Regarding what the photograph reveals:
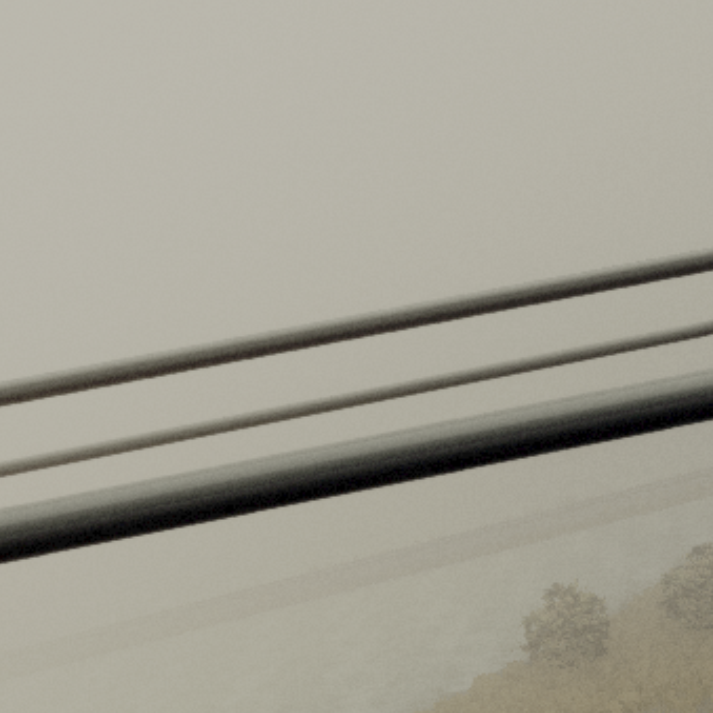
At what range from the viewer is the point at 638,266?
7.71ft

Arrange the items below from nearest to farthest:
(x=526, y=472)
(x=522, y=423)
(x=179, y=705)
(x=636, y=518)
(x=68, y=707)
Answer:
(x=522, y=423), (x=179, y=705), (x=68, y=707), (x=636, y=518), (x=526, y=472)

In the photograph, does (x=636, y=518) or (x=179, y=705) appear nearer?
(x=179, y=705)

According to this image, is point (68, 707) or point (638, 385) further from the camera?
point (68, 707)

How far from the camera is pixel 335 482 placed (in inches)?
38.5

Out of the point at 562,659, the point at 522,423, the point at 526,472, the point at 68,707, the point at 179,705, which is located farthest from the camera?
the point at 526,472

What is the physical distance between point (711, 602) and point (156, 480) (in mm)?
29421

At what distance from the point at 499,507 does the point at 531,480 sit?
40.9ft

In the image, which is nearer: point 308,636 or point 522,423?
point 522,423
